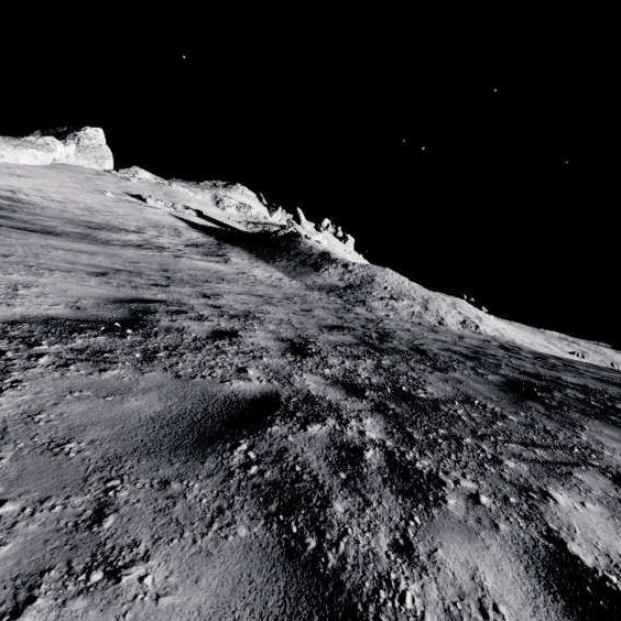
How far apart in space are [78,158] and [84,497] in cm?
5235

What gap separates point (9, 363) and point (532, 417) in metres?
4.61

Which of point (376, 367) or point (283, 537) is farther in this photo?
point (376, 367)

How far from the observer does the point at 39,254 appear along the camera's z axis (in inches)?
311

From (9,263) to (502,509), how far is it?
745 centimetres

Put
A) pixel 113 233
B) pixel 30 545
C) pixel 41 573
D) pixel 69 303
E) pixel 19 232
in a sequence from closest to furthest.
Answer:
pixel 41 573, pixel 30 545, pixel 69 303, pixel 19 232, pixel 113 233

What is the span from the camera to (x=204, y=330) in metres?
4.63

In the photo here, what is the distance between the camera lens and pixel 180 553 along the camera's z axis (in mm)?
1238

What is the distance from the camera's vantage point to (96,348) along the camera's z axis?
3158 mm

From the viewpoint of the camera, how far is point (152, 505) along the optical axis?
4.71ft

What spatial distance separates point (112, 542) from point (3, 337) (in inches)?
105

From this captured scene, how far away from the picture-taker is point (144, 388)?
8.31 feet

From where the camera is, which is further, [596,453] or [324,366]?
[324,366]

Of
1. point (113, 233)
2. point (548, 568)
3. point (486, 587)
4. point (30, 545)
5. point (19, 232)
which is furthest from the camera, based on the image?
point (113, 233)

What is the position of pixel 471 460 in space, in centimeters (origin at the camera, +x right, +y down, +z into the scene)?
(112, 104, 239)

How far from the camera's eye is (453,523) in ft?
5.49

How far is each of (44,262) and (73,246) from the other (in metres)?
5.08

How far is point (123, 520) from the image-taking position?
134 centimetres

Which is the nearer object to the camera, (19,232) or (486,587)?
(486,587)

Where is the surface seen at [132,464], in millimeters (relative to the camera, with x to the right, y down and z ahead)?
(-853, 742, 1678)

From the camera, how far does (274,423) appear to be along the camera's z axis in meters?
2.37

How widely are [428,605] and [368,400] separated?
2.14 m

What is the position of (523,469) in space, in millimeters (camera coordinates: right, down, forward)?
(1464, 1097, 2360)
